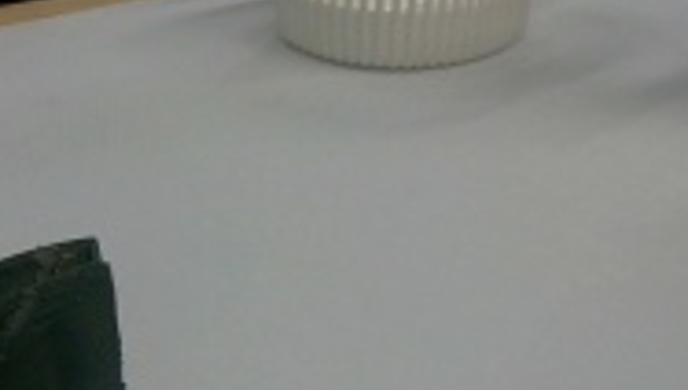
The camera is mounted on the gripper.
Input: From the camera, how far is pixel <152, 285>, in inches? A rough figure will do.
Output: That's 10 inches.
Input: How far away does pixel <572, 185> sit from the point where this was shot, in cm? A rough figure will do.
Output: The depth is 31 centimeters.
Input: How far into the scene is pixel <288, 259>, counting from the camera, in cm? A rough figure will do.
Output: I'd say 27 centimeters.
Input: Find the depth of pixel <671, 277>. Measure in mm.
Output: Maybe 258 millimeters.
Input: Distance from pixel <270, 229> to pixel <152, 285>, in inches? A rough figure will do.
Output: Best guess: 2 inches.
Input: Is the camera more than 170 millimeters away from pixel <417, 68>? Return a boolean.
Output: true
